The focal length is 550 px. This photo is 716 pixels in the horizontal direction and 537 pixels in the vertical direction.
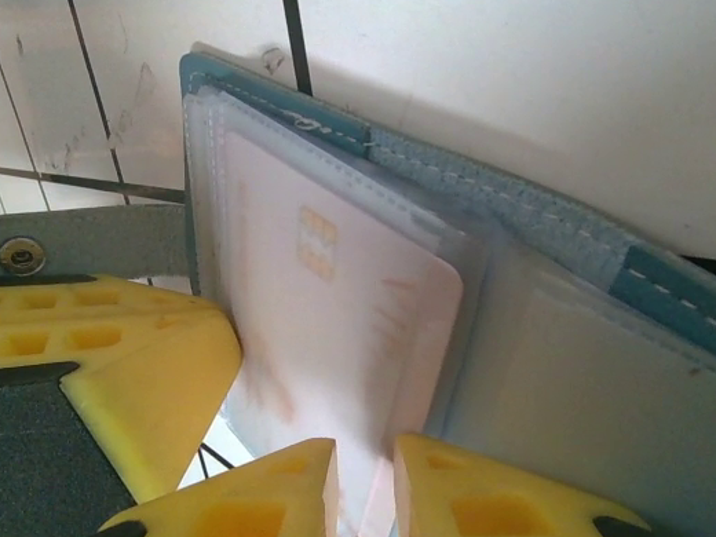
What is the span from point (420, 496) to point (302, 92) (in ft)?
0.229

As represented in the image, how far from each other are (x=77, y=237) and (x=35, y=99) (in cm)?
11.2

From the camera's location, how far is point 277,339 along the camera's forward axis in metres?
0.116

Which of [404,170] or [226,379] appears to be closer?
[404,170]

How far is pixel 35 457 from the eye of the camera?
0.299 feet

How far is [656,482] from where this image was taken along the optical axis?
6.7cm

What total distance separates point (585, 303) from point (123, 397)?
0.257ft

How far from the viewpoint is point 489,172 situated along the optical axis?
2.91 inches

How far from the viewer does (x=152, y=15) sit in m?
0.126

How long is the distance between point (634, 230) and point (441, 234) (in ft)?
0.079

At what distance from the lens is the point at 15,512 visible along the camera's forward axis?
9.3 cm

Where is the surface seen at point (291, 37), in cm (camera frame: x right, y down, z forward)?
(-1.2, -4.1, 9.6)

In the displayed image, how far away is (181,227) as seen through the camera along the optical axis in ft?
0.473

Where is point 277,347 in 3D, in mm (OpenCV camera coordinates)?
(-17, 17, 117)

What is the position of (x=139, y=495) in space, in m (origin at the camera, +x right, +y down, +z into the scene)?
(-0.041, 0.042, 0.101)

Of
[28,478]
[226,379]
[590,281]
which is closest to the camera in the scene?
[590,281]

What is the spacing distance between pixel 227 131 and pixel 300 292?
3.6 centimetres

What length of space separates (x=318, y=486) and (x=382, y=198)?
0.041 m

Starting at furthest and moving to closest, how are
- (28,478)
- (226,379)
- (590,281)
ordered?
(226,379)
(28,478)
(590,281)

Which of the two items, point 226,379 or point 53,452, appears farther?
point 226,379

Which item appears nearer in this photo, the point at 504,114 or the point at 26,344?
the point at 504,114

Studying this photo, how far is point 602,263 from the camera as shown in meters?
0.065

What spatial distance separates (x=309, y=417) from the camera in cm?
11.6
